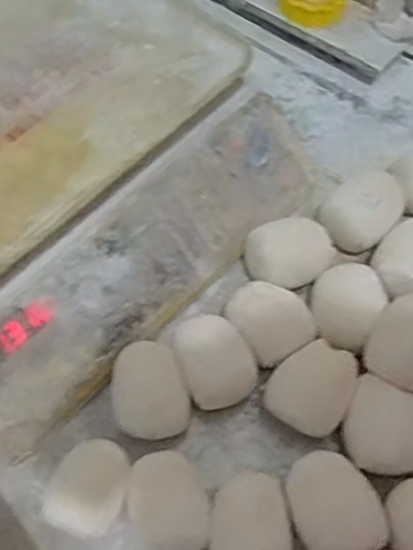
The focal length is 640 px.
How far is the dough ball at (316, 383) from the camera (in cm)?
44.0
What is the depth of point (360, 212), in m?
0.47
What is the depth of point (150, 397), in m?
0.43
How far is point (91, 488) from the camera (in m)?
0.39
